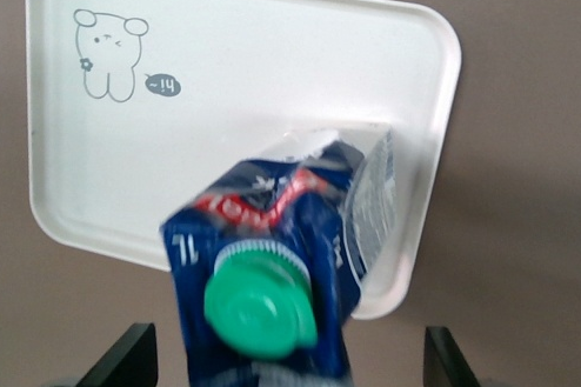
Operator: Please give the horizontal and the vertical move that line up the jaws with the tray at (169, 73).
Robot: 10.2 cm left and 11.2 cm up.
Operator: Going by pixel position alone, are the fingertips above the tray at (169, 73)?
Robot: No.
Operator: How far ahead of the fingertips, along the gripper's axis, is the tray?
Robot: Approx. 18.6 cm.
